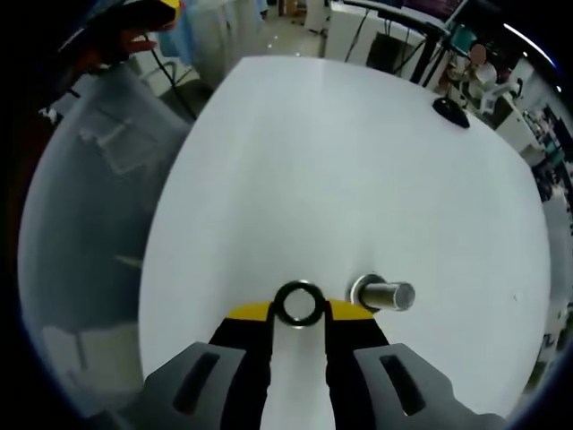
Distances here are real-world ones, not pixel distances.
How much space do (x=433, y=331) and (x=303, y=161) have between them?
0.239 m

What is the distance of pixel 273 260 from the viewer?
16.2 cm

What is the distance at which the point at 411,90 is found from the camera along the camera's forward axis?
0.273 m

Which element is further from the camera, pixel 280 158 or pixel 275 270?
pixel 280 158

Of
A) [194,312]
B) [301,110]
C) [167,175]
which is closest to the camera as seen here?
[194,312]

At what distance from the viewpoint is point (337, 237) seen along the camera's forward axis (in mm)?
170

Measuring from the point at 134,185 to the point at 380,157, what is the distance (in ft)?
0.971

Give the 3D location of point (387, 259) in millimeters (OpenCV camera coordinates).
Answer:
(89, 39, 163)

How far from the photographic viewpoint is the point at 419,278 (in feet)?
0.514

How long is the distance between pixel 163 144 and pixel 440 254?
36.3cm

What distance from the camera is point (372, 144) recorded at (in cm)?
20.9

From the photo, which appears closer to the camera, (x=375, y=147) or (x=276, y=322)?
(x=276, y=322)

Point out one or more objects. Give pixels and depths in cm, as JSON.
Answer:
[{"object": "bolt", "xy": [385, 294], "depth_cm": 10.1}, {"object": "washer", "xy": [300, 304], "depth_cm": 15.0}]

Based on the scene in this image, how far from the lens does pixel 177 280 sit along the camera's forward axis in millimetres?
152

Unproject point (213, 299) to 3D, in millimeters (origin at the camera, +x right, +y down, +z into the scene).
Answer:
(-71, 72, 148)

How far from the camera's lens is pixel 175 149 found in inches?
8.16

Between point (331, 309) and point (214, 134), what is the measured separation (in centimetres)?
22.9

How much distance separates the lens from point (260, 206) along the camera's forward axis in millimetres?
178
